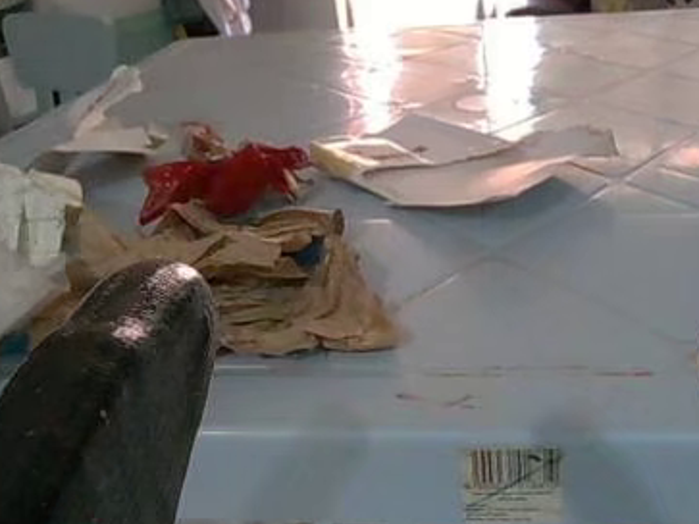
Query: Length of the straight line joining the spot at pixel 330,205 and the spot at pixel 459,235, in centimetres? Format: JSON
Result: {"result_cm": 8.4}
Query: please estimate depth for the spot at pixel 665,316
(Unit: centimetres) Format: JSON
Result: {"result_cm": 30.4}
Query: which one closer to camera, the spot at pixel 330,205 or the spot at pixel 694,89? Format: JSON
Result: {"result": "spot at pixel 330,205"}
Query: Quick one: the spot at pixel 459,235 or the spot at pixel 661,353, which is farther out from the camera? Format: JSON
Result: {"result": "spot at pixel 459,235"}
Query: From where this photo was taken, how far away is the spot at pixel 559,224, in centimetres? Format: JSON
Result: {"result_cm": 38.9}
